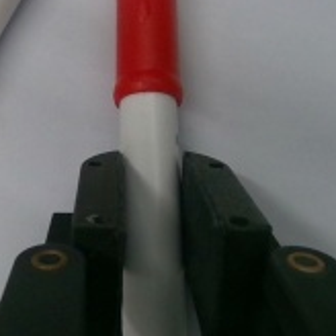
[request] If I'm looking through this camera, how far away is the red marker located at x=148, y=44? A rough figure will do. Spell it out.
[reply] ninety-four millimetres
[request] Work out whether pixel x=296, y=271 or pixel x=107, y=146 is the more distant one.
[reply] pixel x=107, y=146
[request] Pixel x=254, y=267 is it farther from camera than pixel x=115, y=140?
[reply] no
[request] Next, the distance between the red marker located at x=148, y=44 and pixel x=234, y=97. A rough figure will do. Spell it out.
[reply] thirty-eight millimetres
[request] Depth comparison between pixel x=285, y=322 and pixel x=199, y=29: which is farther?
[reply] pixel x=199, y=29
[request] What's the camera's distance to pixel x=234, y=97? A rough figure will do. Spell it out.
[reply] one hundred twenty-four millimetres
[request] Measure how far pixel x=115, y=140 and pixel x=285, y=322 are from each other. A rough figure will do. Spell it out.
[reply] sixty-six millimetres
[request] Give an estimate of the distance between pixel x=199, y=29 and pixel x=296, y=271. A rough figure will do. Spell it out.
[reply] eighty-two millimetres
